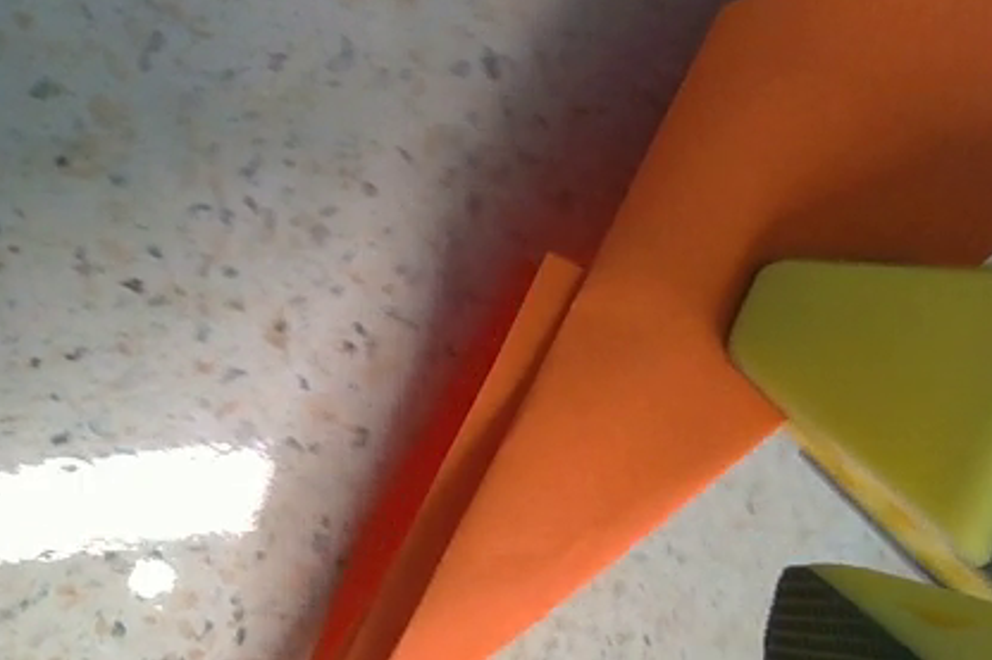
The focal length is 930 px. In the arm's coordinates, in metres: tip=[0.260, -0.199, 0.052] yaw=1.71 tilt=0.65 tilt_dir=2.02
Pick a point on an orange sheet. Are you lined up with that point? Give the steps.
Orange sheet: at (895, 103)
Where the gripper would land if lowered vertically: (188, 438)
Error right in the picture ≈ 0.092 m
Error up in the picture ≈ 0.044 m
Picture right, in the arm's axes = (cos(yaw), sin(yaw)) = (cos(1.71), sin(1.71)) = (-0.139, 0.990)
Picture up, in the arm's axes = (-sin(yaw), cos(yaw)) = (-0.990, -0.139)
Move = error right × picture right + error up × picture up = 0.092 × (-0.139, 0.990) + 0.044 × (-0.990, -0.139) = (-0.056, 0.085) m
Goal = tip + move = (0.260, -0.199) + (-0.056, 0.085) = (0.204, -0.114) m
Distance to move = √((-0.056)² + 0.085²) = 0.102 m
Lined up (within 0.02 m)? 0.102 ≥ 0.02, so no
